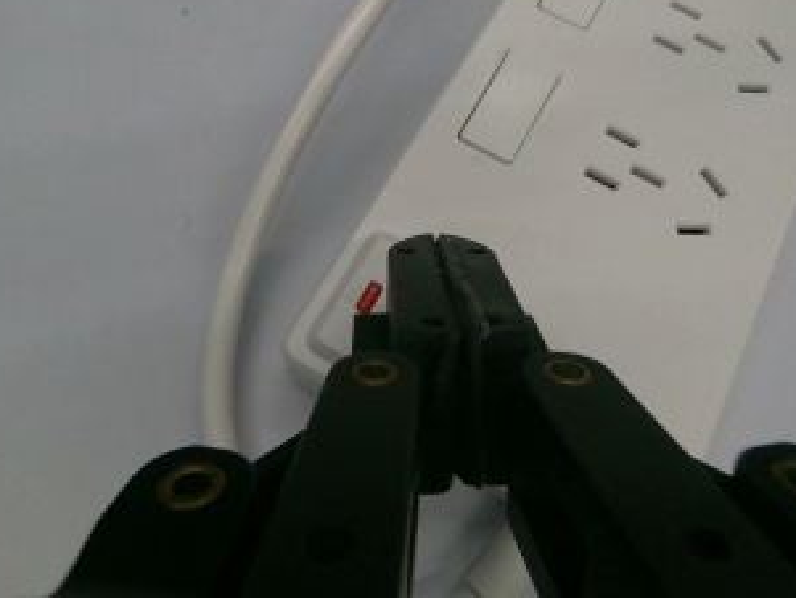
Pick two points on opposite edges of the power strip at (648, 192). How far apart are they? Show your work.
True size ≈ 8.5 cm
Edges: (433, 114), (781, 241)
Apparent size = √((781 − 433)² + (241 − 114)²) = 370 px
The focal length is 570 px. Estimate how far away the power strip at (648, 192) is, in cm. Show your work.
Depth = focal length × true size ÷ apparent size = 570 × 8.5 ÷ 370 = 13.1 cm
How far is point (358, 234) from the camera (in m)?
0.123
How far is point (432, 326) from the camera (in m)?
0.084
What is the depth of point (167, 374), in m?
0.135
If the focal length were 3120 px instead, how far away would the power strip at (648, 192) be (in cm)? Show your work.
Depth = focal length × true size ÷ apparent size = 3120 × 8.5 ÷ 370 = 71.7 cm
